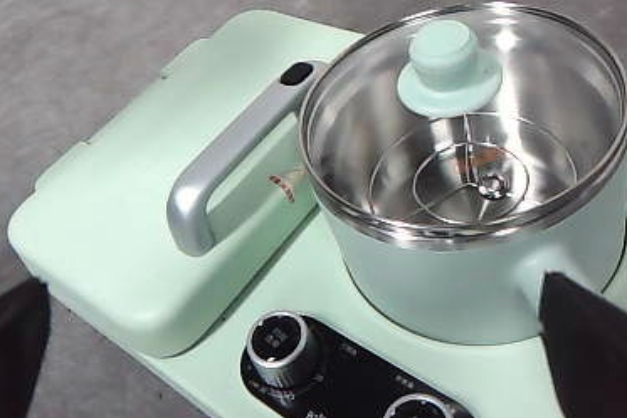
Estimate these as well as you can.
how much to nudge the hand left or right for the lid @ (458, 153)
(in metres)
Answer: right by 0.084 metres
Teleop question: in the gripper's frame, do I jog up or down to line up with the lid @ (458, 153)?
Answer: down
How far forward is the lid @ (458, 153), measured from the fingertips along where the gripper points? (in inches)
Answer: 9.9 inches
